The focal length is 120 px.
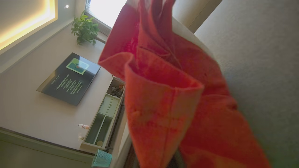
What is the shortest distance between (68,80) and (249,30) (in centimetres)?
276.6

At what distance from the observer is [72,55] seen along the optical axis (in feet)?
8.569

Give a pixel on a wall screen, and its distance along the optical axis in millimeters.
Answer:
[69, 78], 2319 millimeters

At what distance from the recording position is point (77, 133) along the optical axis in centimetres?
196.3

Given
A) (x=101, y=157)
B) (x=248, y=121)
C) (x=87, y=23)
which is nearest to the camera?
(x=248, y=121)

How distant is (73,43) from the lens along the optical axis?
2.871 metres

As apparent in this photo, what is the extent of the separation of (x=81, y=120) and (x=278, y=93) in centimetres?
249.9

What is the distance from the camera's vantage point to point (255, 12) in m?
0.159

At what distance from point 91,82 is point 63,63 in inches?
28.26

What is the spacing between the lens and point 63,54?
2.597m

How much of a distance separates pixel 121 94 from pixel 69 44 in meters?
1.916

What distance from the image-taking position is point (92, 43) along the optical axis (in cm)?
314.6

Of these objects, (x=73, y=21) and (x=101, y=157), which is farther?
(x=73, y=21)

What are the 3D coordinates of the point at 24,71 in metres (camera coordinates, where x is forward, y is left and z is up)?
(2.074, 2.344, 0.224)

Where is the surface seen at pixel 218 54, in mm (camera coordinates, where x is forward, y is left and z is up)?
(191, -116, 49)

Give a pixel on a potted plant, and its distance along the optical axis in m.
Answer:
(85, 29), 2.943 m

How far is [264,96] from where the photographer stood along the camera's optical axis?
0.114 m

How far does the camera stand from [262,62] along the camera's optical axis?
0.127 metres

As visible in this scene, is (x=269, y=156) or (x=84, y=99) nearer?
(x=269, y=156)
